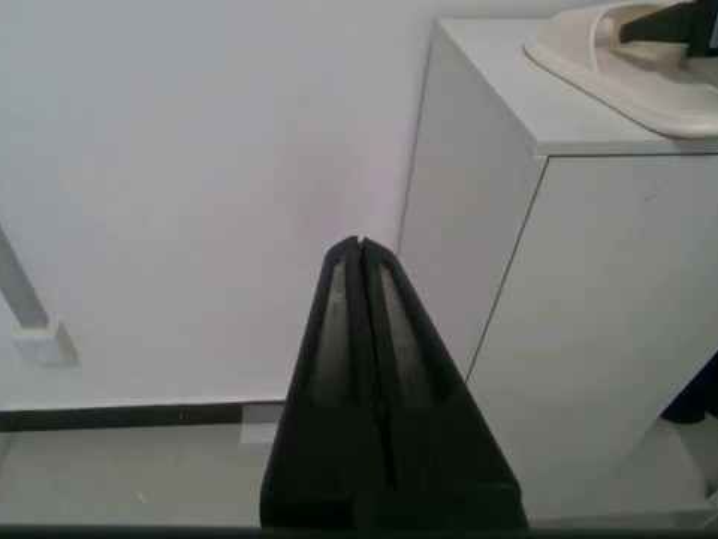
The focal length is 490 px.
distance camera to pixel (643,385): 57.1 cm
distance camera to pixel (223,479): 92.0 cm
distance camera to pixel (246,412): 97.5 cm
